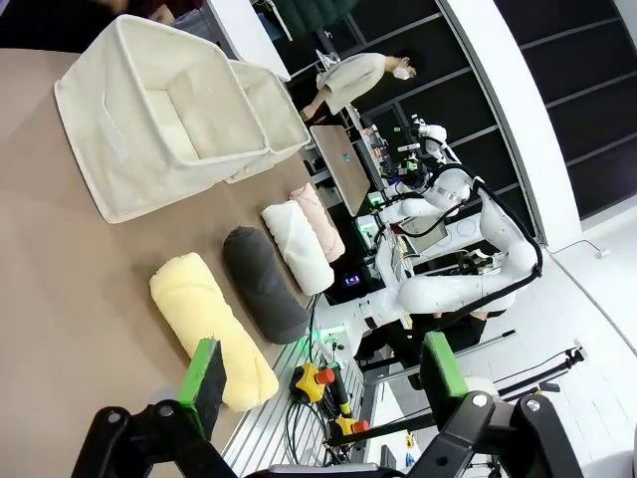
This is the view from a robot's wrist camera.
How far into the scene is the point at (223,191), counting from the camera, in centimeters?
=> Somewhere near 66.1 cm.
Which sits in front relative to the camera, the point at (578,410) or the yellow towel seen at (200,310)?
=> The yellow towel seen at (200,310) is closest.
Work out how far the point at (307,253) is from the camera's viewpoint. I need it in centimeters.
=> Around 74.9 cm.
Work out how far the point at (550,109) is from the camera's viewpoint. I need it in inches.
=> Somewhere near 135.2 in.
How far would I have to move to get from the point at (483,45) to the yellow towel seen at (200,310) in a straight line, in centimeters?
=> About 420.5 cm, straight-line.
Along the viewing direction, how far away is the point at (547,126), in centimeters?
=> Close to 350.0 cm.
